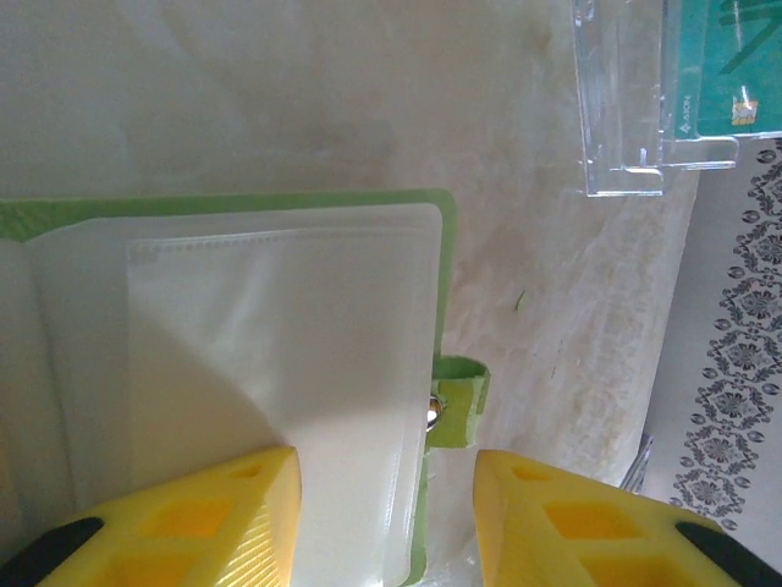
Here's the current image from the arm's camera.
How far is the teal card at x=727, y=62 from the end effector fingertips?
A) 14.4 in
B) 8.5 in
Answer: B)
